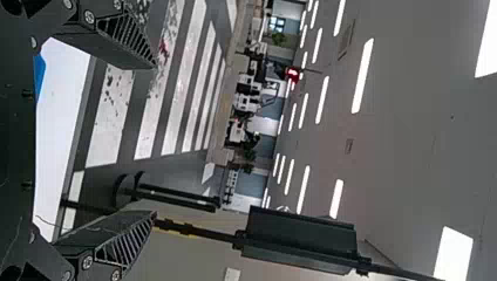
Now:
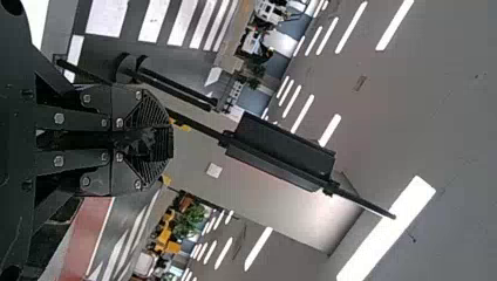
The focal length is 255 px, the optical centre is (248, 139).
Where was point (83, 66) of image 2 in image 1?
[84, 198]
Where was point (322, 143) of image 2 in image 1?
[334, 213]
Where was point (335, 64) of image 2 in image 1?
[319, 134]
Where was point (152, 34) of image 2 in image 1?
[146, 150]
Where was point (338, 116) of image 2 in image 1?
[340, 181]
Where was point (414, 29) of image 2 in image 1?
[378, 90]
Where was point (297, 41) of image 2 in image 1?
[277, 120]
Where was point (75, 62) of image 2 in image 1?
[76, 198]
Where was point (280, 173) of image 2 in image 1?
[305, 263]
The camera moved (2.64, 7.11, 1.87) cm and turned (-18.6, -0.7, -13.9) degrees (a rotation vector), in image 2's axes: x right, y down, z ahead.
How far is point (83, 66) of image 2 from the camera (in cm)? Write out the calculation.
Same point in image 1: (84, 198)
Lens distortion: small
With the camera's turn undone = (84, 198) rotated by (18.6, 0.7, 13.9) degrees = (89, 74)
Parallax in y = 74 - 66 = 8 px, too small to triangulate
Depth by eye: about 178.1 cm
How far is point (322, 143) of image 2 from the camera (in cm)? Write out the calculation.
Same point in image 1: (334, 213)
Lens distortion: small
With the camera's turn undone = (334, 213) rotated by (18.6, 0.7, 13.9) degrees = (323, 147)
Parallax in y = 147 - 143 = 4 px, too small to triangulate
Depth by eye: about 437.1 cm
